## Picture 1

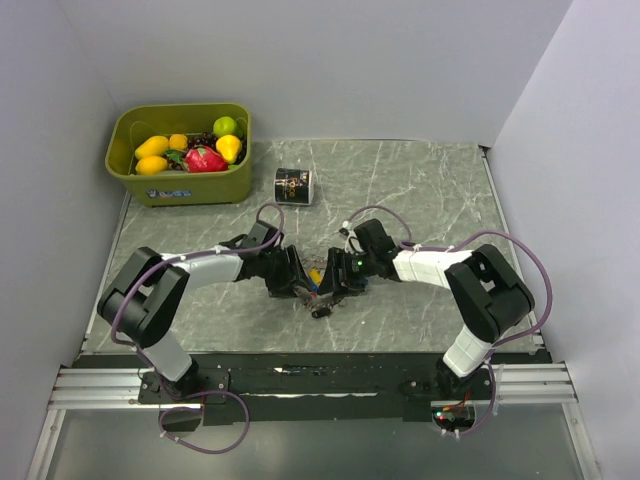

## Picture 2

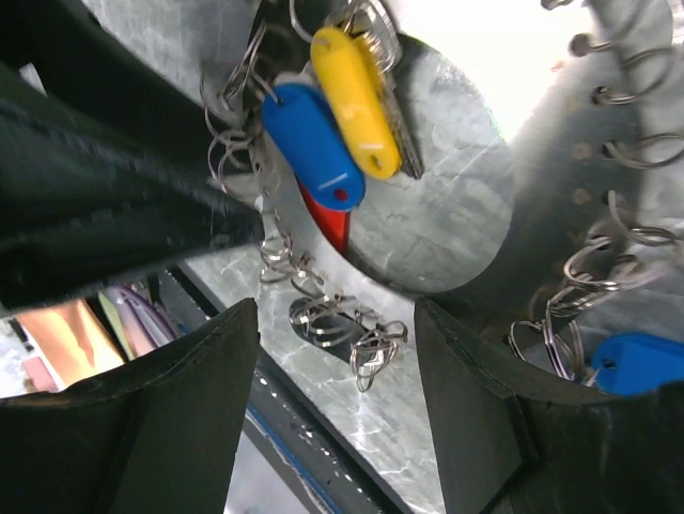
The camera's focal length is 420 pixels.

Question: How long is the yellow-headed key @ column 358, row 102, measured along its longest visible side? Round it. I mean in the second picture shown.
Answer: Approximately 5 centimetres.

